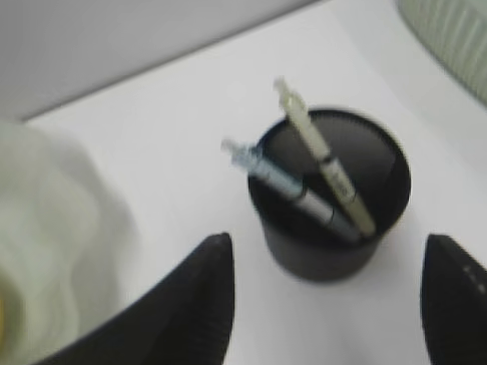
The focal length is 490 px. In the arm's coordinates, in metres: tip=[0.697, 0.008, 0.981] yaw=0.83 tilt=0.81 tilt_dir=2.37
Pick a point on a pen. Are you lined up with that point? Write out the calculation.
Pen: at (291, 100)
Spot straight below the gripper: (310, 330)
Gap right in the image: about -0.013 m
Gap up in the image: about 0.097 m
Image right, in the arm's axes = (cos(yaw), sin(yaw)) = (cos(0.83), sin(0.83)) = (0.675, 0.738)
Image up, in the arm's axes = (-sin(yaw), cos(yaw)) = (-0.738, 0.675)
Move = gap right * image right + gap up * image up = -0.013 * (0.675, 0.738) + 0.097 * (-0.738, 0.675) = (-0.080, 0.056) m
Goal = tip + move = (0.697, 0.008) + (-0.080, 0.056) = (0.617, 0.064) m
Distance to move = sqrt((-0.080)^2 + 0.056^2) = 0.098 m
Lined up (within 0.02 m)? 0.098 >= 0.02, so no
